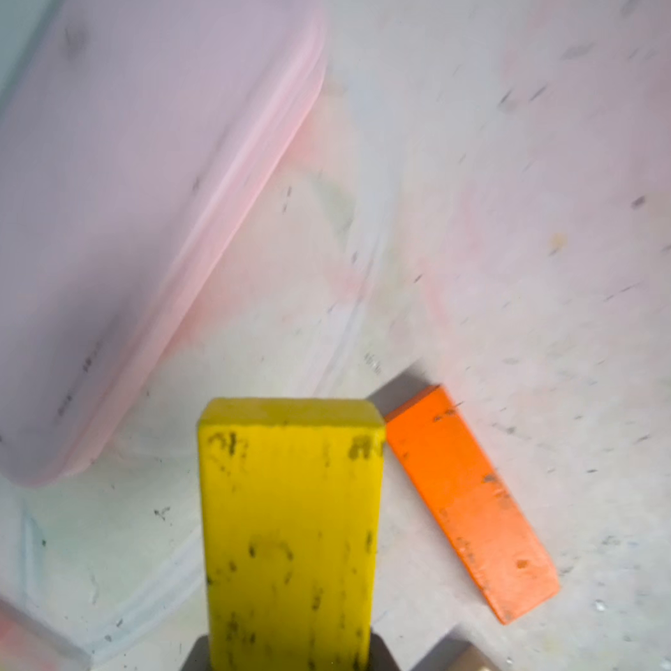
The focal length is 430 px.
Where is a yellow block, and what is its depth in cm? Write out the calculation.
Position in the image: (291, 550)
Endpoints: (205, 575), (374, 575)
Apparent size = 374 − 205 = 169 px
Real size ≈ 2.9 cm
Distance = focal length × real size / apparent size = 430 × 2.9 / 169 = 7.4 cm
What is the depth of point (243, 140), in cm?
14.1
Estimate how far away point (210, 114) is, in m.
0.14
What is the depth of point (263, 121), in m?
0.14
